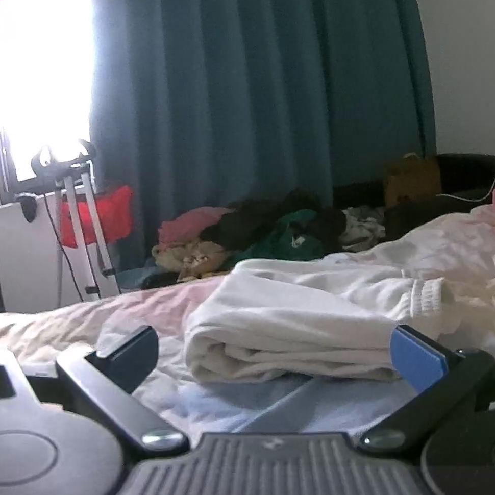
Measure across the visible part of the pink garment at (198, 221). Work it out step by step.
True size ≈ 33.0 cm
Edges: (158, 239), (229, 209)
Size in pixels = √((229 − 158)² + (239 − 209)²) = 77 px
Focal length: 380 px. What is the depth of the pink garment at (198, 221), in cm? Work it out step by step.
Distance from the camera = focal length × true size / size in pixels = 380 × 33.0 / 77 = 162.9 cm
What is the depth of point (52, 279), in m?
1.675
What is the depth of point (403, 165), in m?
1.598
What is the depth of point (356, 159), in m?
1.735
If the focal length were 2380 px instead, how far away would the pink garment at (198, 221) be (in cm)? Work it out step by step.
Distance from the camera = focal length × true size / size in pixels = 2380 × 33.0 / 77 = 1020.0 cm
